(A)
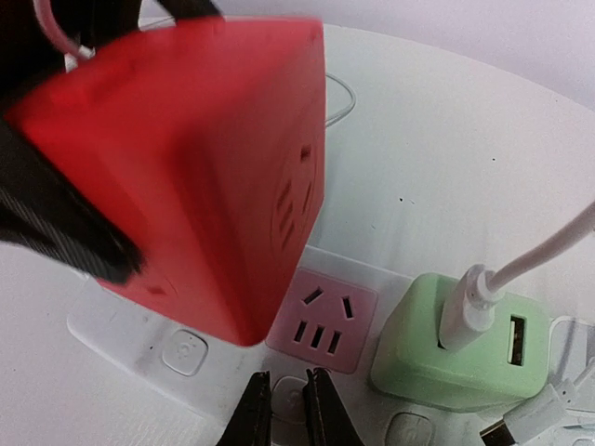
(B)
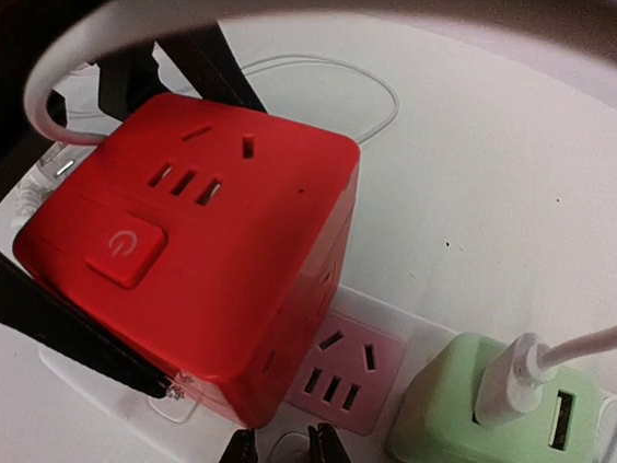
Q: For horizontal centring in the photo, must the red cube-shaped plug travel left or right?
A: right
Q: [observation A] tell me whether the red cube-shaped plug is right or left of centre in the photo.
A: left
